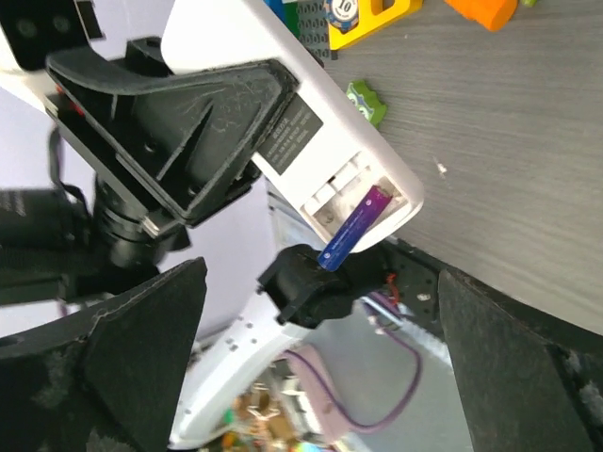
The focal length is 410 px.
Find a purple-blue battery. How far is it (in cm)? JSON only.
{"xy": [374, 202], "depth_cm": 16.9}
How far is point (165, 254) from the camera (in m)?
0.287
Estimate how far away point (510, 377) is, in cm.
9.2
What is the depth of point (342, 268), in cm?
46.7
